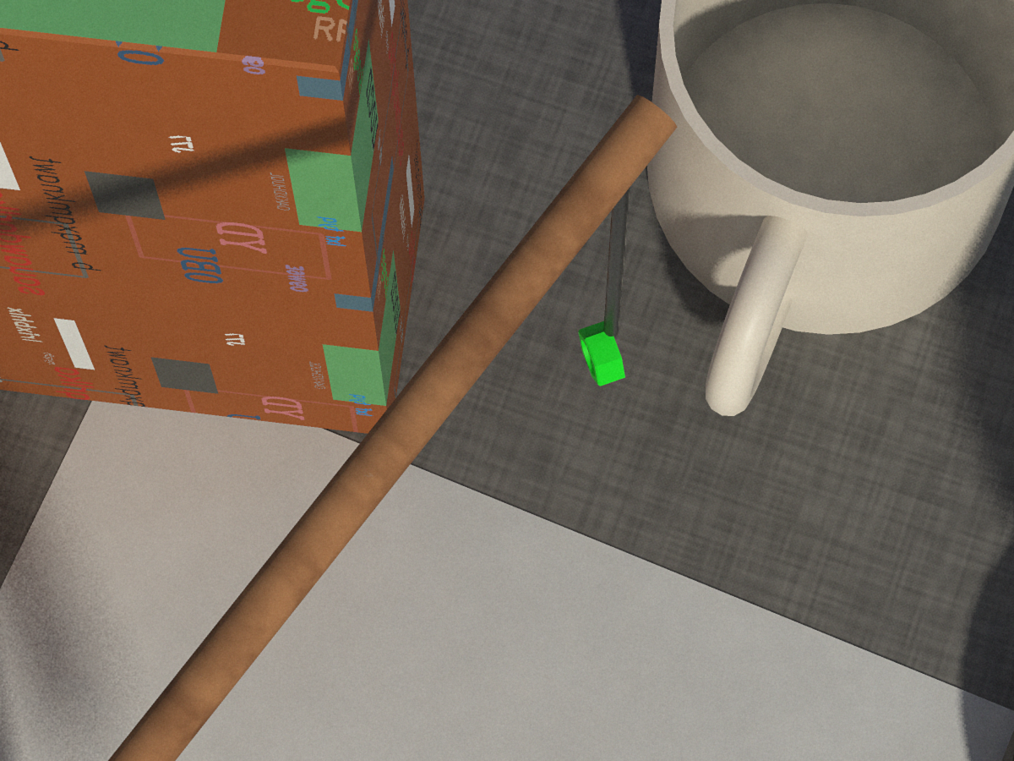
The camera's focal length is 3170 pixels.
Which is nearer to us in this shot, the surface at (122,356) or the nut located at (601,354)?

The nut located at (601,354)

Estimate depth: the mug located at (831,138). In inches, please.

Approximately 29.3 inches

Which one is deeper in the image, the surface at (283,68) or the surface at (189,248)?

The surface at (189,248)

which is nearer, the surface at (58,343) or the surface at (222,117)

The surface at (222,117)

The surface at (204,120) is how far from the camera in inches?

Approximately 22.0 inches

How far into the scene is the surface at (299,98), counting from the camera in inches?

Approximately 21.4 inches

